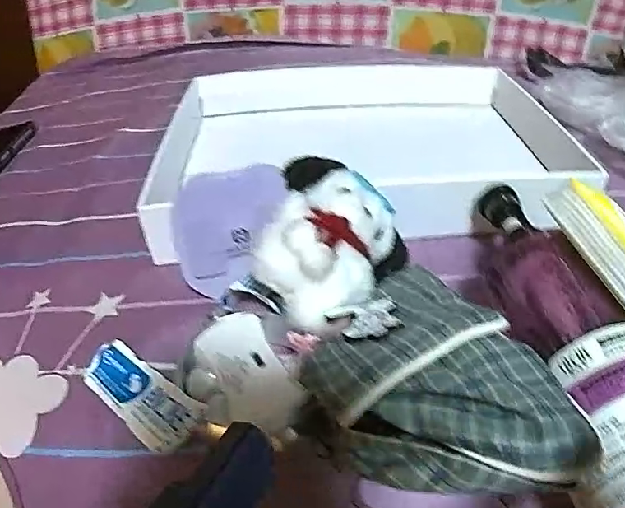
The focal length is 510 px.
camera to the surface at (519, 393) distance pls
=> 13.1 centimeters
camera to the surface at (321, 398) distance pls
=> 15.7 centimeters
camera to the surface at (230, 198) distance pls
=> 23.0 centimeters
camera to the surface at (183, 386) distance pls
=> 19.3 centimeters
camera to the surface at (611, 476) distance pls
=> 11.8 centimeters
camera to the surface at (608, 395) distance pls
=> 13.2 centimeters
